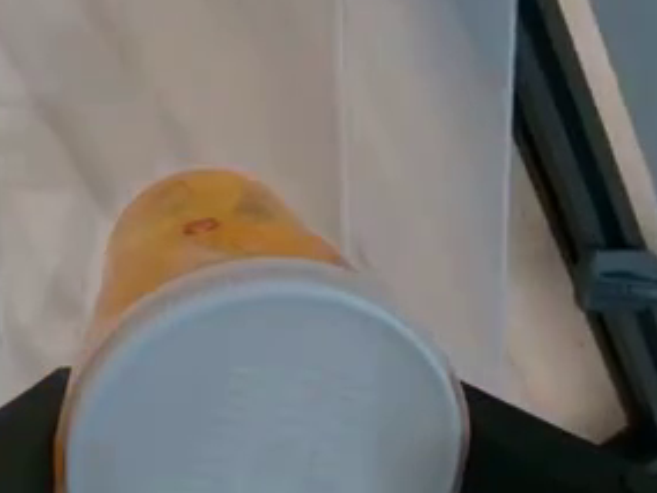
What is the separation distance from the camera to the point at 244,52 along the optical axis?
0.773 feet

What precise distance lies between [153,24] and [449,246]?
127mm

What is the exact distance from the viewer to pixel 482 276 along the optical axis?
0.28m

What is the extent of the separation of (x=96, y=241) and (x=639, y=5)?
3.709 ft

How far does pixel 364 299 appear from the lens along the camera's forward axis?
0.08 metres

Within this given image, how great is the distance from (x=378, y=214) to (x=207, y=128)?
67 mm

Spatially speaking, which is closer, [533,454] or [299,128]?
[533,454]

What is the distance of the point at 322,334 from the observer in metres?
0.08

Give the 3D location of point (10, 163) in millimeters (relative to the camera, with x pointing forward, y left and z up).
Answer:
(220, 98, 26)

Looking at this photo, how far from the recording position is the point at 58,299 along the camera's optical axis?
235 millimetres

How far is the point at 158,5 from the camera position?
22.4 centimetres

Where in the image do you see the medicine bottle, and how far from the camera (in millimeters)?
(251,415), 76 millimeters

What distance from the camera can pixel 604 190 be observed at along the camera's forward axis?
0.27 meters

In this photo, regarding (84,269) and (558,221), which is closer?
(84,269)

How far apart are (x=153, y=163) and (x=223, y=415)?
0.17 m

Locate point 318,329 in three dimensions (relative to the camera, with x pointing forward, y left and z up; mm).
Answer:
(76, 1, -8)

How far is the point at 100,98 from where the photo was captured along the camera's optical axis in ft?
0.73

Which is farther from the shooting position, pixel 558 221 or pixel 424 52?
pixel 558 221
